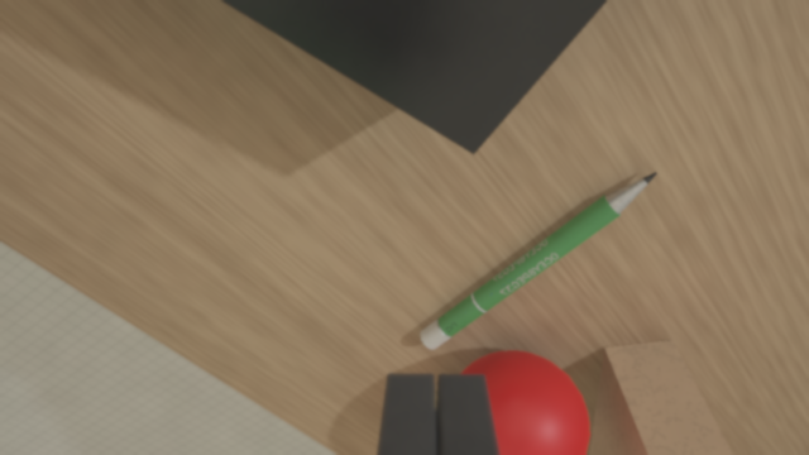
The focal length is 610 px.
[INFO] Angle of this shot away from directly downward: 38 deg
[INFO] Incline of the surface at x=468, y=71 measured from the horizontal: 0 deg
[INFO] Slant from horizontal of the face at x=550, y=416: 63 deg
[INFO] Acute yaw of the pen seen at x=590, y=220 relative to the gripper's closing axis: 46 deg
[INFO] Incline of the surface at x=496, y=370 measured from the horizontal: 79 deg
